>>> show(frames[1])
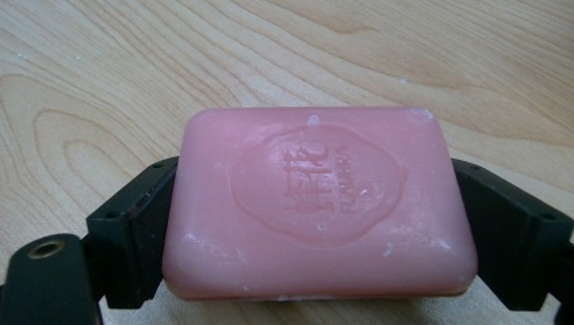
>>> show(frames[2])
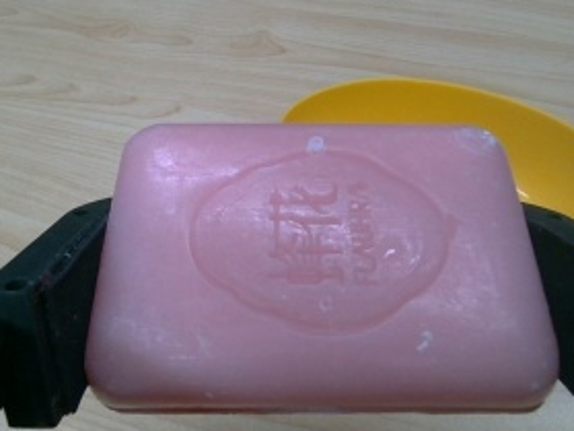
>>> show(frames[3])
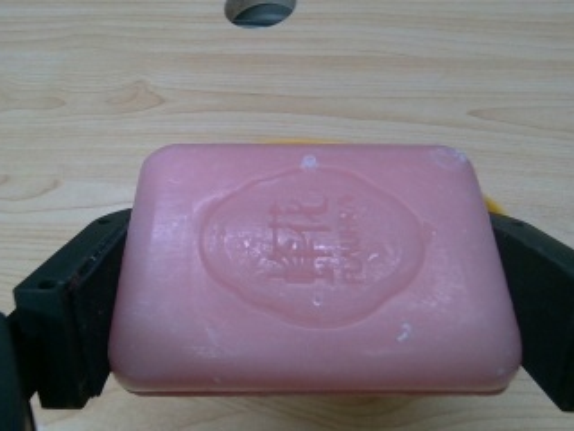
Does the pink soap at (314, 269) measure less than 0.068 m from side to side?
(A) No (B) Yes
B
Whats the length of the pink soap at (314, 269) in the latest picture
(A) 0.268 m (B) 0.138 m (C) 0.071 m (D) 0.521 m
C
